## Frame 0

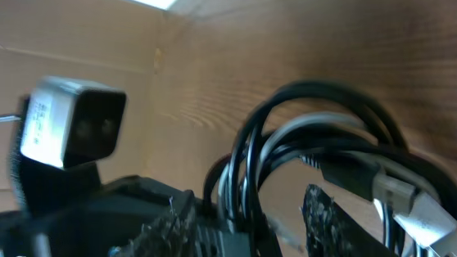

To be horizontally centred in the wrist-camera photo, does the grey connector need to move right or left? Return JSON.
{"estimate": "left"}
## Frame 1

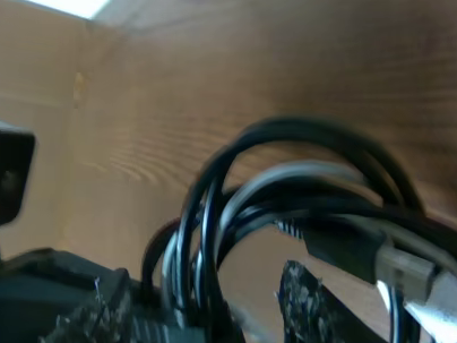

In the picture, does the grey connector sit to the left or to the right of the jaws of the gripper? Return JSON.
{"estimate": "right"}
